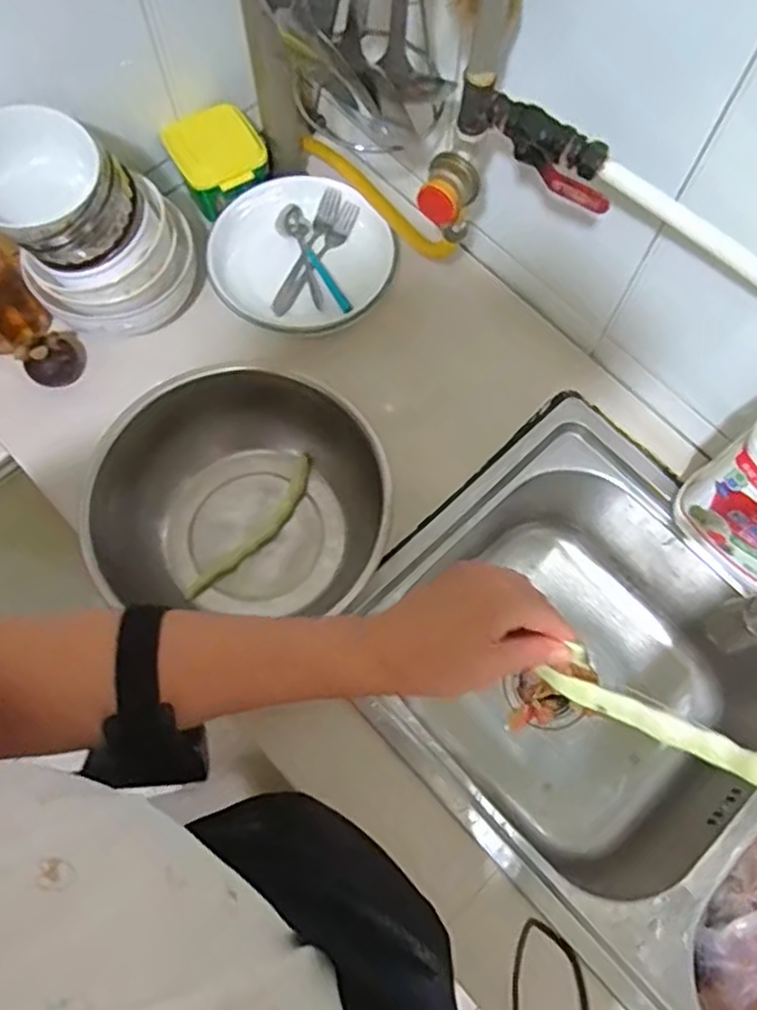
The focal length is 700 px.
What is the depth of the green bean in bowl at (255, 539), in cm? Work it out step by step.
Opposite edges: (311, 458), (190, 601)
Actual size ≈ 19.0 cm
Apparent size = √((311 - 190)² + (601 - 458)²) = 187 px
Depth = focal length · actual size / apparent size = 700 · 19.0 / 187 = 71.1 cm
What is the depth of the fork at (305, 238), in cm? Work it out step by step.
Opposite edges: (335, 190), (276, 316)
Actual size ≈ 15.9 cm
Apparent size = √((335 - 276)² + (316 - 190)²) = 139 px
Depth = focal length · actual size / apparent size = 700 · 15.9 / 139 = 80.1 cm
